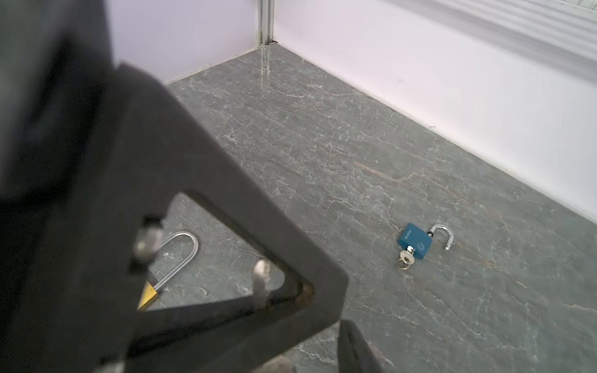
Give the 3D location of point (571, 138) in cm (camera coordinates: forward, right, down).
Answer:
(45.5, 44.3, -7.3)

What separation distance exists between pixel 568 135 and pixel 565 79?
8.7cm

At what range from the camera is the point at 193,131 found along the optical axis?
0.049 m

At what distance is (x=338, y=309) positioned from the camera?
0.287 ft

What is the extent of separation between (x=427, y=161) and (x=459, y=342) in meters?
0.286

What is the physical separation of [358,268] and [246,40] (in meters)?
0.630

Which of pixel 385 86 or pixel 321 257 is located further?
pixel 385 86

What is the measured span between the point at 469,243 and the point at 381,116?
28.6 cm

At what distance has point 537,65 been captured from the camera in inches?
17.43

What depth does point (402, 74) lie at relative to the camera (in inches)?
23.05

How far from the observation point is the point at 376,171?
1.579ft

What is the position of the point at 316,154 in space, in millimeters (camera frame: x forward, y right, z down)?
(493, 33, -55)

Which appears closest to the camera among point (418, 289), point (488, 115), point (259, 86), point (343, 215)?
point (418, 289)

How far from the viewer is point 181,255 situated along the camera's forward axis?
0.352 m

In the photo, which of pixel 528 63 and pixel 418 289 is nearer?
pixel 418 289

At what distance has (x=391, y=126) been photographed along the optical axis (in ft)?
1.862

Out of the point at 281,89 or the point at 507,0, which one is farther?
the point at 281,89

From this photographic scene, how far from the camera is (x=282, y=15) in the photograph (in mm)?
721

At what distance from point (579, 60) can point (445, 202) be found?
0.269 metres

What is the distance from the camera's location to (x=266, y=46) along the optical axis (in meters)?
0.726

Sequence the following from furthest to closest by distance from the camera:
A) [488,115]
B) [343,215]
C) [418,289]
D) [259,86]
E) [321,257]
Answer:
[259,86]
[488,115]
[343,215]
[418,289]
[321,257]

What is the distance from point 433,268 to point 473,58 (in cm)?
36.0

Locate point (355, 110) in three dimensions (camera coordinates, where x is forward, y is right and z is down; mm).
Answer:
(587, 121, -153)
